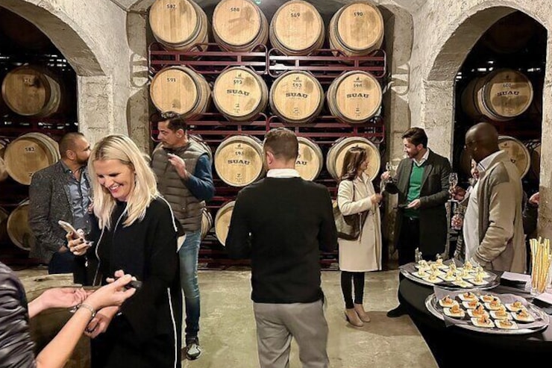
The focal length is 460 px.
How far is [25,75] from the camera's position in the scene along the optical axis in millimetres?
5339

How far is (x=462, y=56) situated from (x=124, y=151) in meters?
4.11

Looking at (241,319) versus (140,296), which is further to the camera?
(241,319)

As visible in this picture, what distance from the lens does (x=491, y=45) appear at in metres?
5.24

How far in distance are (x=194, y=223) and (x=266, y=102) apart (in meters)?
2.34

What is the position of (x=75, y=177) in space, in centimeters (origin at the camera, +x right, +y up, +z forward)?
(-151, 5, 349)

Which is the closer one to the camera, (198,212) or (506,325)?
(506,325)

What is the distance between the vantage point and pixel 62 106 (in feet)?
18.4

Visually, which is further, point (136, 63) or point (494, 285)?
point (136, 63)

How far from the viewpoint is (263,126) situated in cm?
641

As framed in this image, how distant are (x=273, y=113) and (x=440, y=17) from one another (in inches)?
84.9

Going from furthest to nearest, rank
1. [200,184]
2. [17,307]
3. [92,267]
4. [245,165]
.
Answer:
[245,165] > [200,184] > [92,267] > [17,307]

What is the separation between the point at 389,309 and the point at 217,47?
4202 mm

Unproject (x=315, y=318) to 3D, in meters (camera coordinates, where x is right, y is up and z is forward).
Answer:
(0.20, -0.67, 2.30)

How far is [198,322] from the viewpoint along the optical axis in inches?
139

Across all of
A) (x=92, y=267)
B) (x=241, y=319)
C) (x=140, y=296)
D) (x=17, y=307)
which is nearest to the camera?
(x=17, y=307)

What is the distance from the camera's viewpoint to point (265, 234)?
7.42 ft

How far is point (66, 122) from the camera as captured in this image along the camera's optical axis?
5.88 m

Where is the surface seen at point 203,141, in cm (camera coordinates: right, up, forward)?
(-85, 50, 538)

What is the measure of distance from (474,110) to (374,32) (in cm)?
150

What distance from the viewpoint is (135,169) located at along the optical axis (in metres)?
1.98

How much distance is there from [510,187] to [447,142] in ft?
8.83

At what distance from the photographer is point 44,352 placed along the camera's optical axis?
116cm
